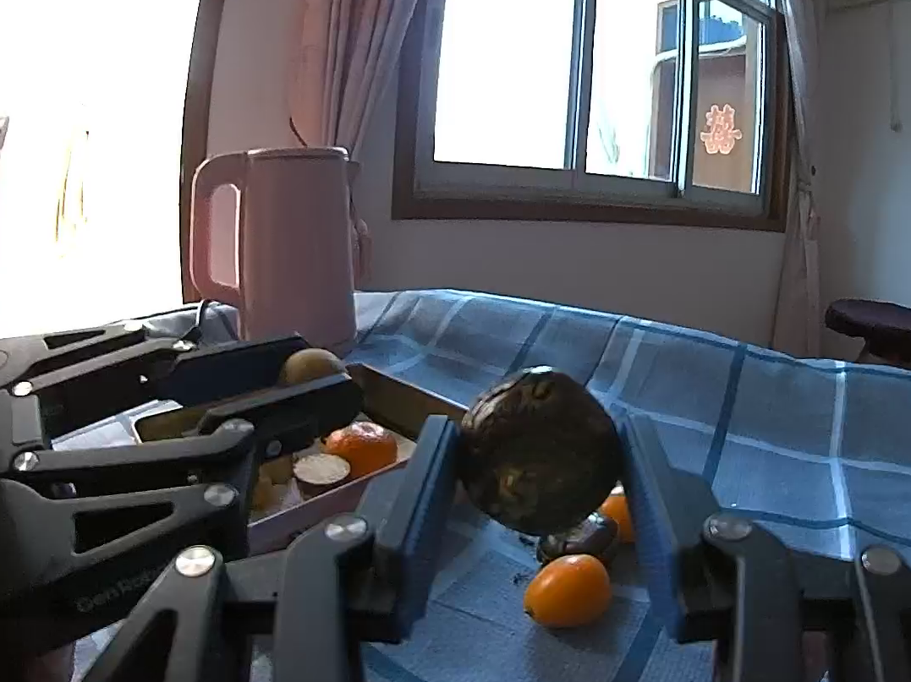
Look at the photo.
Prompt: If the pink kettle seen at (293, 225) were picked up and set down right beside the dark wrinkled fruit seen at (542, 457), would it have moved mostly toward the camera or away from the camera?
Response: toward the camera

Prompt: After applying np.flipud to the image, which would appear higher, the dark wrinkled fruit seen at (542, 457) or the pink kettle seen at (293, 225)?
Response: the dark wrinkled fruit

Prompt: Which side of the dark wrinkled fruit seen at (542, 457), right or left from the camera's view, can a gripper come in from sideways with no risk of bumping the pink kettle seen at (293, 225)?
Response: right

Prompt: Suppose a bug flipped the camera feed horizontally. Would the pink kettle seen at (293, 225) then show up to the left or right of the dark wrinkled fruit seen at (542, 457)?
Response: right

